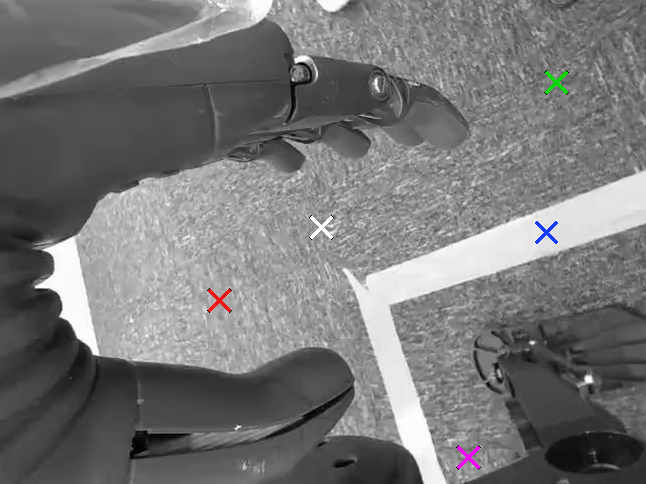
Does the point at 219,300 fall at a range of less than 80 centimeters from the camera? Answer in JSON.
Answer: {"result": false}
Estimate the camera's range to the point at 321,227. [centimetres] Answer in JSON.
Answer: {"result_cm": 81.1}
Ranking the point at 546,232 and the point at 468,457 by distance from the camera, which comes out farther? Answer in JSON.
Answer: {"result": "point at 468,457"}
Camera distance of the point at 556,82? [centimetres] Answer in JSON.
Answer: {"result_cm": 53.3}
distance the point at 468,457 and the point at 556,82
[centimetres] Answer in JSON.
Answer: {"result_cm": 56.4}
